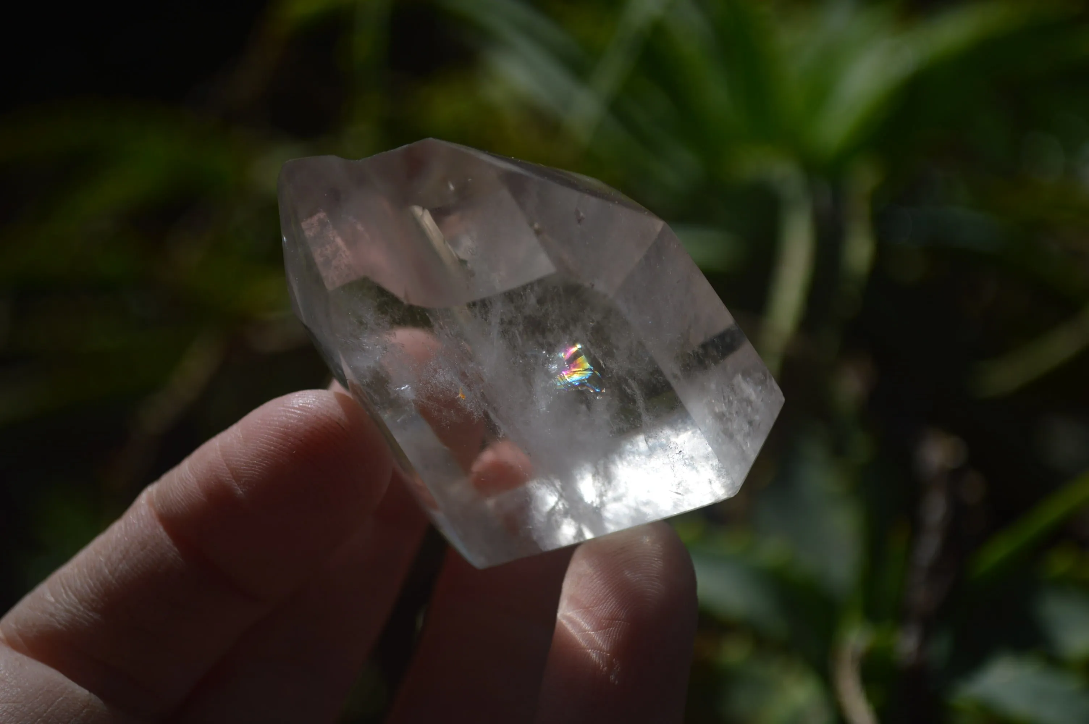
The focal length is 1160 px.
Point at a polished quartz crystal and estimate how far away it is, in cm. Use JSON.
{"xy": [524, 344], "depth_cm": 12.6}
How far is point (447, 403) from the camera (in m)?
0.127
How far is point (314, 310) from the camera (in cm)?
12.7
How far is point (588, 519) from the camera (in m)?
0.130
